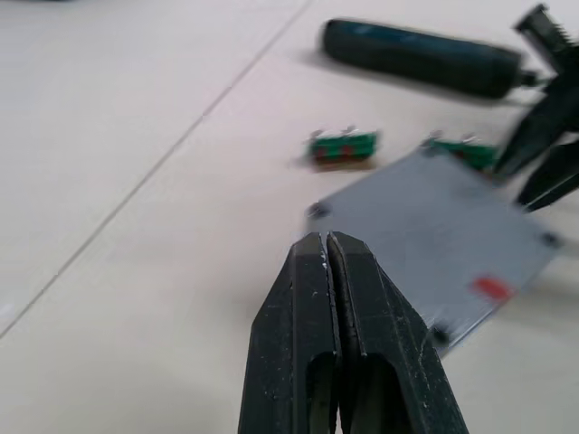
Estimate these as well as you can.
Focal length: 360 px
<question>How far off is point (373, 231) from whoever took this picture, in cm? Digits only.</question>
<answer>14.0</answer>
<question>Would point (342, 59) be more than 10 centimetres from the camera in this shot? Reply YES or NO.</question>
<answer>YES</answer>
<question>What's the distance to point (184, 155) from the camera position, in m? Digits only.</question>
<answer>0.251</answer>
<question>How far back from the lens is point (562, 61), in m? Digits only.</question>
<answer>0.190</answer>
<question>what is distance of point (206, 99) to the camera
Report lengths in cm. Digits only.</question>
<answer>29.5</answer>
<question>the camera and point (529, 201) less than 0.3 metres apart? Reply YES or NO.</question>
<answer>YES</answer>
